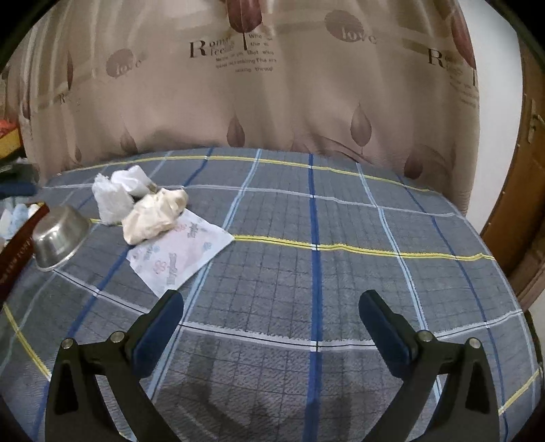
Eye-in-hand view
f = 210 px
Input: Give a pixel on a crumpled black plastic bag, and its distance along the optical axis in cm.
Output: not in this picture
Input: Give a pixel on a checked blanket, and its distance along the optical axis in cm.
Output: (340, 272), 19 cm
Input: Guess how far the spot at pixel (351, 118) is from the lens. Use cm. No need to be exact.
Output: about 36 cm
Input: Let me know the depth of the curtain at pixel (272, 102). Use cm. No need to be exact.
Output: about 35 cm
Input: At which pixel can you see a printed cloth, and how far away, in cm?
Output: (180, 251), 19 cm
